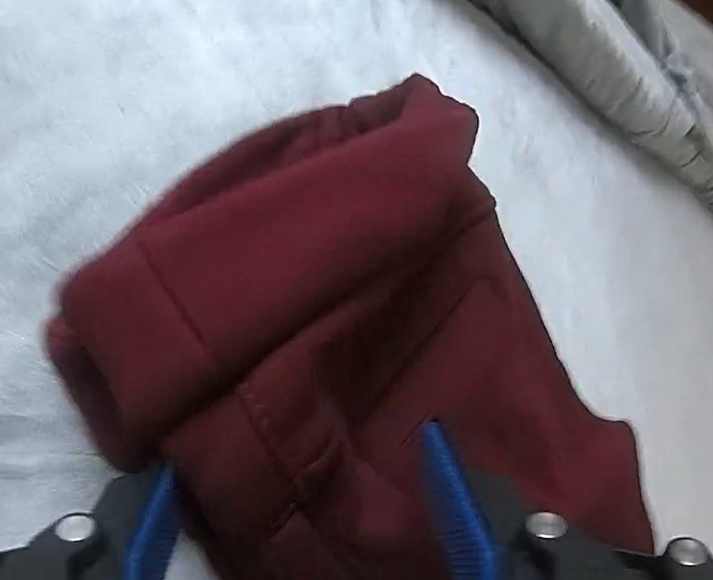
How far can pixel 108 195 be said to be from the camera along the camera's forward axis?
0.528 ft

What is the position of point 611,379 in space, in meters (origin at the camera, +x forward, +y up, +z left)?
(0.384, -0.072, -0.212)

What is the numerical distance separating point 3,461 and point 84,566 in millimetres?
88

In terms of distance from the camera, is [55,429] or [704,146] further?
[704,146]

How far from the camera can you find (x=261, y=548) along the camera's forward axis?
0.13 metres

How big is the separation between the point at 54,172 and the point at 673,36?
112.6 cm

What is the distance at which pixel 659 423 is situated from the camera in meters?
0.46

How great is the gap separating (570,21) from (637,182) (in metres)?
0.31

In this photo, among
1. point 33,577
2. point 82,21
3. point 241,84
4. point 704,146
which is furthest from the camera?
point 704,146

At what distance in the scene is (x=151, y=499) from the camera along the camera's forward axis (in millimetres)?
84

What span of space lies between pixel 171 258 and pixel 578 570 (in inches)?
4.36

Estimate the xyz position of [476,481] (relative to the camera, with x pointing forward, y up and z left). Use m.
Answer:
(0.092, -0.036, -0.023)

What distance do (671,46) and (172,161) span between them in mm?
1044

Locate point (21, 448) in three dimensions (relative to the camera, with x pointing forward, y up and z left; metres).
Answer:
(0.126, -0.048, 0.100)

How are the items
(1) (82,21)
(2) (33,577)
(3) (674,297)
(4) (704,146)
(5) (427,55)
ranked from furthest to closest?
(4) (704,146)
(3) (674,297)
(5) (427,55)
(1) (82,21)
(2) (33,577)

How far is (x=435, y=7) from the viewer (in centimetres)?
41.7

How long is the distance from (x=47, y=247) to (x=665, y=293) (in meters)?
0.72

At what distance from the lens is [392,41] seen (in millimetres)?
313

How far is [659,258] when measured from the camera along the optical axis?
26.32 inches

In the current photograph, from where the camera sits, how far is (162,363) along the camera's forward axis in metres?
0.11

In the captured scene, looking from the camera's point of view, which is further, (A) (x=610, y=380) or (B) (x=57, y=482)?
(A) (x=610, y=380)

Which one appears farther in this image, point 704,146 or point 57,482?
point 704,146

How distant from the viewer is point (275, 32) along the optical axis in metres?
0.23
